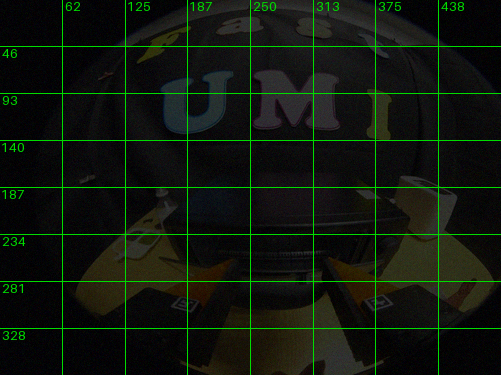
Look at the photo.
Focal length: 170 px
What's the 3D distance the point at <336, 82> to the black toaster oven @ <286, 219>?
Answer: 725 millimetres
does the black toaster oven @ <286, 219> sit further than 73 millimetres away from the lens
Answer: yes
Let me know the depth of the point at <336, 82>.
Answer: 522 millimetres
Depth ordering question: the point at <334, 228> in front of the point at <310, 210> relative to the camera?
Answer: yes
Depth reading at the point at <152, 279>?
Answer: 284 millimetres
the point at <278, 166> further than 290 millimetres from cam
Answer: yes
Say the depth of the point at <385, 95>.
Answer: 505 millimetres
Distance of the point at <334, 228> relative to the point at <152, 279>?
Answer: 389 millimetres
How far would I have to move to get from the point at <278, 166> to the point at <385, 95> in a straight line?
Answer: 678 millimetres
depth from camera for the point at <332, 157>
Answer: 641 millimetres
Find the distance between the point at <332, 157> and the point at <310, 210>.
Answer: 550 millimetres
